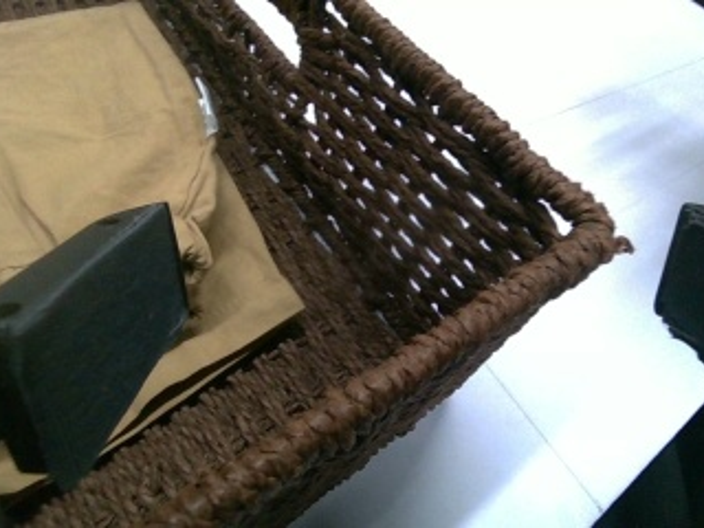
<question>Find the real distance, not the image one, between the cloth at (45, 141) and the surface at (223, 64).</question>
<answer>Roughly 10.1 centimeters.</answer>
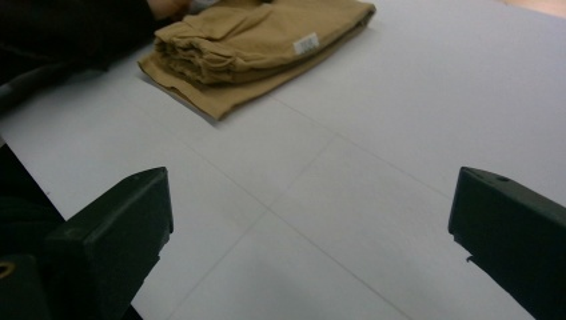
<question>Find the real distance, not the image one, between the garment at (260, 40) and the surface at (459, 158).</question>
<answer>Roughly 22.1 centimeters.</answer>
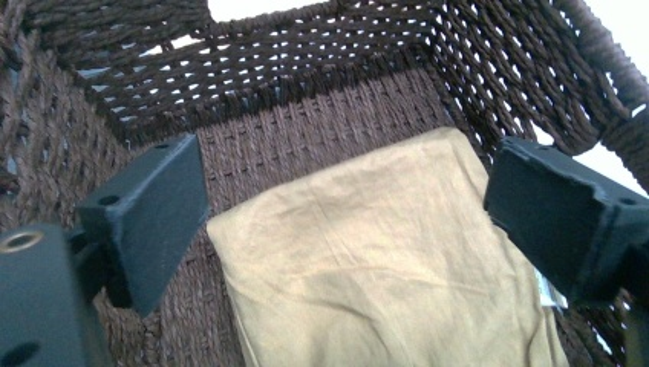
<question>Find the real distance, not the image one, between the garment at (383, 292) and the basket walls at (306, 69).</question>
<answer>Roughly 17.6 centimeters.</answer>
